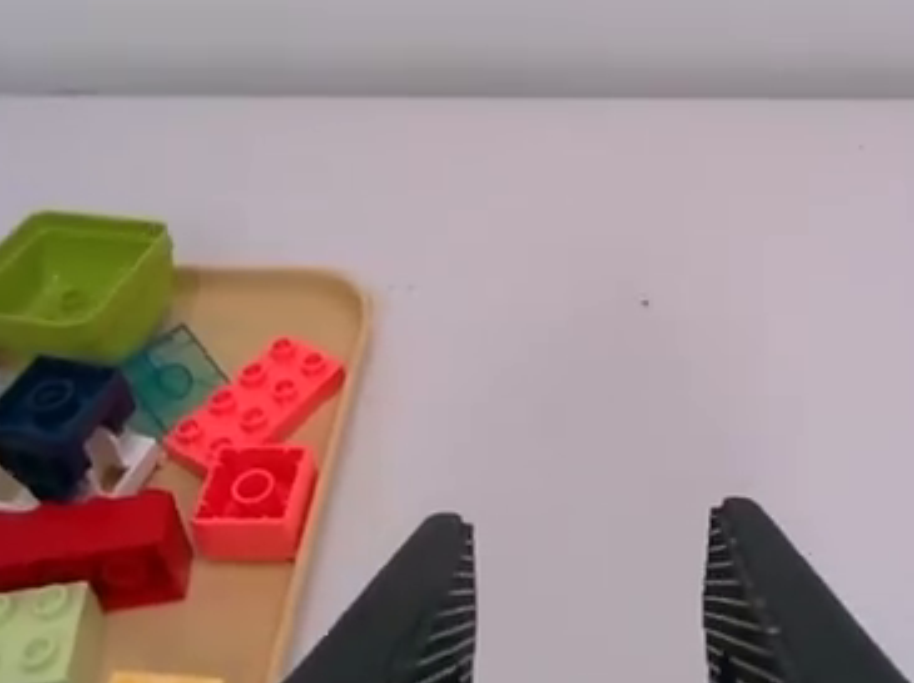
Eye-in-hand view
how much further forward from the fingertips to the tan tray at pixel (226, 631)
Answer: Roughly 5.6 inches.
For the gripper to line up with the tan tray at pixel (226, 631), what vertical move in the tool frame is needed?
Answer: Down 7.0 inches.
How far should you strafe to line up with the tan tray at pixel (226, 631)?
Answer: Left 4.5 inches.
